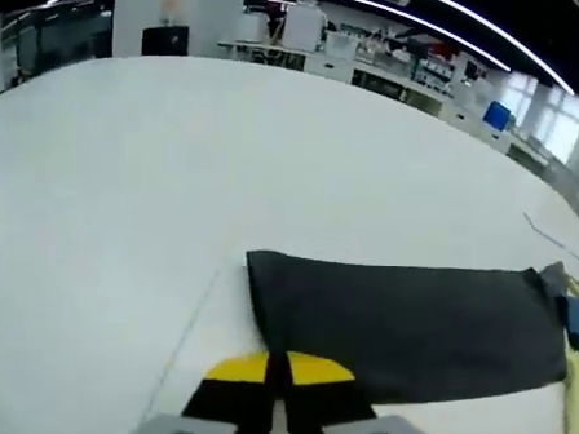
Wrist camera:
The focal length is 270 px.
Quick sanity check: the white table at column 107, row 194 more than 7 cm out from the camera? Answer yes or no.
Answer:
yes
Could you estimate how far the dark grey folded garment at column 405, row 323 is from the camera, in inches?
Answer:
5.6
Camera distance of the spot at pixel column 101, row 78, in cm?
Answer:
53.1
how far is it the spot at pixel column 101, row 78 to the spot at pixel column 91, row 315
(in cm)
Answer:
72.0
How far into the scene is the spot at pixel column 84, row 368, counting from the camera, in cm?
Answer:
8.7
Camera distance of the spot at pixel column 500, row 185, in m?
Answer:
0.441
